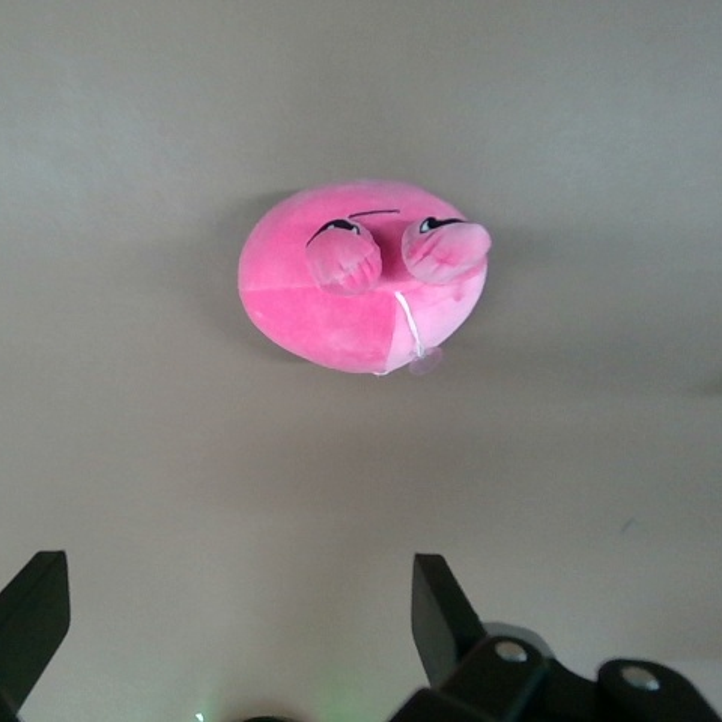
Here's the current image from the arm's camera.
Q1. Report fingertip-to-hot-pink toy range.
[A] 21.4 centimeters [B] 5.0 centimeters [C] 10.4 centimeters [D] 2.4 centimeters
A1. A

